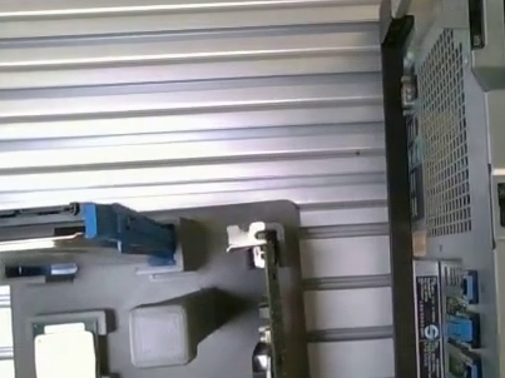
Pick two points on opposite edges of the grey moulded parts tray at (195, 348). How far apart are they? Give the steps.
Physical size ≈ 21.5 cm
Opposite edges: (15, 363), (305, 340)
Size in pixels = √((305 - 15)² + (363 - 340)²) = 291 px
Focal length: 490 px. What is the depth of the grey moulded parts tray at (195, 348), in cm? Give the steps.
Depth = focal length · physical size / size in pixels = 490 · 21.5 / 291 = 36.2 cm
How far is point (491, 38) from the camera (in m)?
0.226
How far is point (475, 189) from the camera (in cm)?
22.5
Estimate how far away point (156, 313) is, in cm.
22.8
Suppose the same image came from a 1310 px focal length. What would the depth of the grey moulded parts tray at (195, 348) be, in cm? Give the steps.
Depth = focal length · physical size / size in pixels = 1310 · 21.5 / 291 = 96.8 cm
